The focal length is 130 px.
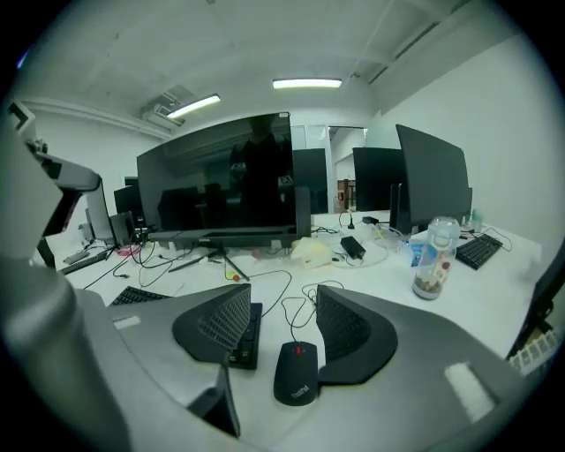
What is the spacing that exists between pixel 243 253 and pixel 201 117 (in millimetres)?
3701

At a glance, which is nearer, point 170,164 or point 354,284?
point 354,284

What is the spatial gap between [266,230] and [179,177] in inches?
13.22

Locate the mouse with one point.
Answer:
(295, 372)

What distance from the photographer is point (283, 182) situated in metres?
0.35

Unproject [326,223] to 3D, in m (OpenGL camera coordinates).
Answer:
(0.257, -0.013, -0.778)

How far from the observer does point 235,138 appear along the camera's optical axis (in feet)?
1.05

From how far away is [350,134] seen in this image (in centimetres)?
247.6

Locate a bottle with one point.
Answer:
(430, 256)

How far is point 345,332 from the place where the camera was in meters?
0.07

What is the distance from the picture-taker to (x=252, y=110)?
7.765 feet

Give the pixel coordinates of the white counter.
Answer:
[478,299]

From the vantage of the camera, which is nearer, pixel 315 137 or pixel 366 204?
pixel 366 204

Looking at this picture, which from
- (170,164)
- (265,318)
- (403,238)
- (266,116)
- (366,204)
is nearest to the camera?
(265,318)

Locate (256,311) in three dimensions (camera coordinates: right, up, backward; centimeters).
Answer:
(-5.4, -17.9, -23.3)

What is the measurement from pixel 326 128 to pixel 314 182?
8.387 feet

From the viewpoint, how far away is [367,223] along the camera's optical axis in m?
0.64

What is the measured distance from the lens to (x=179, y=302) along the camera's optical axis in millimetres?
60

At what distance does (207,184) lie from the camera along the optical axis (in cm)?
35.9

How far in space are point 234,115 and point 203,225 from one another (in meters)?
3.22
